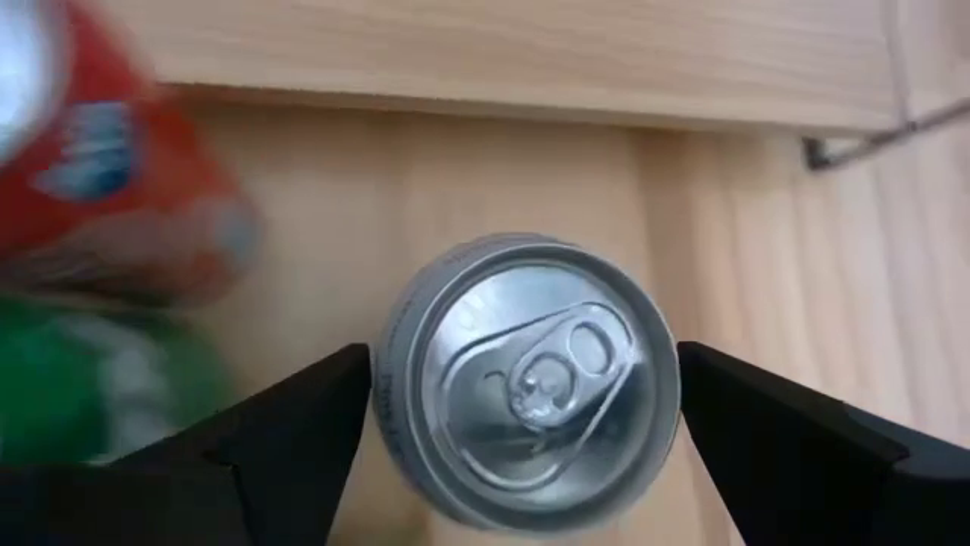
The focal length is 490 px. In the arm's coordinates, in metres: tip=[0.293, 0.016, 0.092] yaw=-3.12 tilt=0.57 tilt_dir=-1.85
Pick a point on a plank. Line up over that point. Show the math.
Plank: at (705, 62)
Where the gripper would land: (529, 360)
Gap right in the picture ≈ 0.099 m
Gap up in the picture ≈ 0.128 m
Picture right, in the arm's axes = (cos(yaw), sin(yaw)) = (cos(-3.12), sin(-3.12)) = (-1.000, -0.022)
Picture up, in the arm's axes = (-sin(yaw), cos(yaw)) = (0.022, -1.000)
Move = gap right × picture right + gap up × picture up = 0.099 × (-1.000, -0.022) + 0.128 × (0.022, -1.000) = (-0.096, -0.130) m
Goal = tip + move = (0.293, 0.016) + (-0.096, -0.130) = (0.197, -0.114) m
Length of the move = √((-0.096)² + (-0.130)²) = 0.162 m
Lined up before moving (within 0.02 m)? 0.162 ≥ 0.02, so no
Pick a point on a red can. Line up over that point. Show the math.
Red can: at (129, 225)
Where the gripper would land: (529, 360)
Gap right in the picture ≈ -0.094 m
Gap up in the picture ≈ 0.032 m
Picture right, in the arm's axes = (cos(yaw), sin(yaw)) = (cos(-3.12), sin(-3.12)) = (-1.000, -0.022)
Picture up, in the arm's axes = (-sin(yaw), cos(yaw)) = (0.022, -1.000)
Move = gap right × picture right + gap up × picture up = -0.094 × (-1.000, -0.022) + 0.032 × (0.022, -1.000) = (0.095, -0.030) m
Goal = tip + move = (0.293, 0.016) + (0.095, -0.030) = (0.388, -0.014) m
Length of the move = √(0.095² + (-0.030)²) = 0.100 m
Lined up before moving (within 0.02 m)? 0.100 ≥ 0.02, so no
